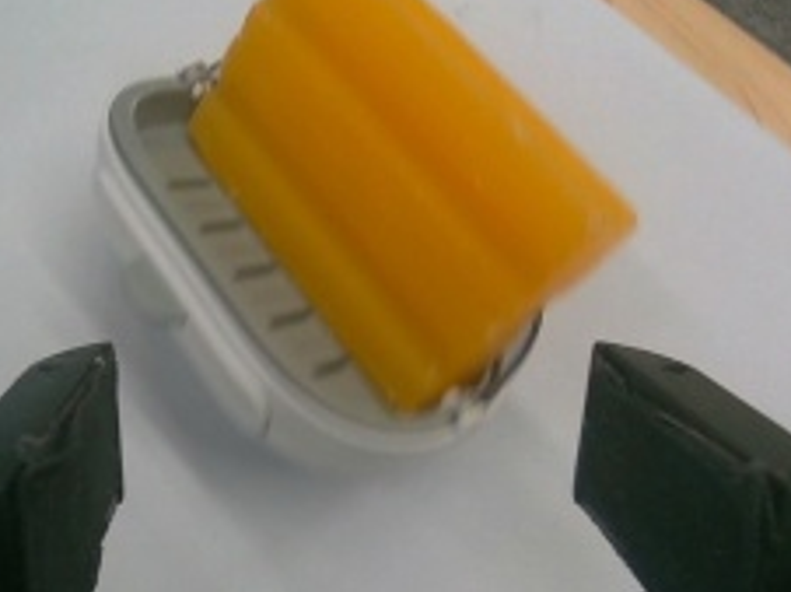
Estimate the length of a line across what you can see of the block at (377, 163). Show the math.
Real size ≈ 7.1 cm
Opposite edges: (281, 257), (485, 59)
Apparent size = sqrt((485 - 281)^2 + (257 - 59)^2) = 284 px
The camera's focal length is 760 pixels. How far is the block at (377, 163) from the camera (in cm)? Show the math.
Depth = focal length * real size / apparent size = 760 * 7.1 / 284 = 19.0 cm
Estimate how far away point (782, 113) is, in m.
0.306
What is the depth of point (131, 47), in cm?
28.3
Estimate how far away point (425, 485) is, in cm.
22.3
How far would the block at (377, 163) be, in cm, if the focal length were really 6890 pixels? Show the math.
Depth = focal length * real size / apparent size = 6890 * 7.1 / 284 = 172.2 cm
